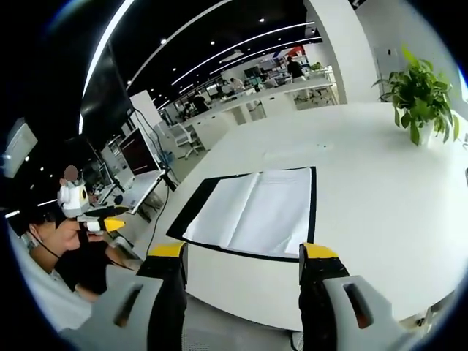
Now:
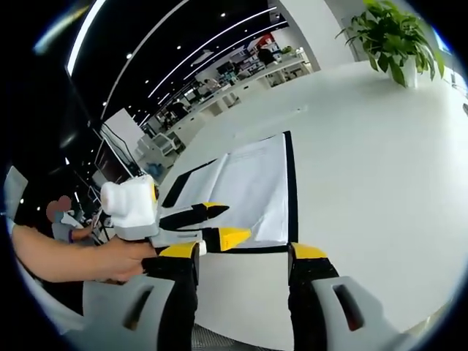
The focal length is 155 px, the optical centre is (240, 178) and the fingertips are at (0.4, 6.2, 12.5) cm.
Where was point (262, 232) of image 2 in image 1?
[289, 248]
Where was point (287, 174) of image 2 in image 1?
[310, 206]
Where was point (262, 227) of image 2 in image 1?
[289, 243]
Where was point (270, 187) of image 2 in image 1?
[296, 214]
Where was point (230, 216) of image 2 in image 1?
[262, 231]
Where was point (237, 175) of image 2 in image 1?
[269, 197]
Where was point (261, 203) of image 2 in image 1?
[289, 226]
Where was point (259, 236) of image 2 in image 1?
[287, 250]
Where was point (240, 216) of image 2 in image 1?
[271, 232]
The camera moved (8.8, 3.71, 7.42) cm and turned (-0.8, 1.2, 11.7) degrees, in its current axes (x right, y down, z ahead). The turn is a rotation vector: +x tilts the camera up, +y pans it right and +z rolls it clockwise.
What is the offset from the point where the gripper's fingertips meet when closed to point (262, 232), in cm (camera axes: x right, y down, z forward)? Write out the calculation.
Match in image 1: (289, 248)
Lens distortion: too large to triangulate
Estimated depth: about 21.5 cm
Right of the camera: about 3.3 cm
Down from the camera: about 7.9 cm
From the fingertips = (right, down, depth) - fingertips = (3.3, 7.9, 21.5) - (0.4, 6.2, 12.5) = (2.9, 1.7, 9.0) cm
Would the fingertips close on that exact spot? no
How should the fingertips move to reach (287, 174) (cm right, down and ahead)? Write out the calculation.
Match in image 1: (310, 206)
Lens distortion: too large to triangulate
Estimated depth: about 28.5 cm
Right of the camera: about 9.0 cm
Down from the camera: about -0.8 cm
From the fingertips = (right, down, depth) - fingertips = (9.0, -0.8, 28.5) - (0.4, 6.2, 12.5) = (8.6, -7.0, 16.0) cm
Would the fingertips close on that exact spot? no
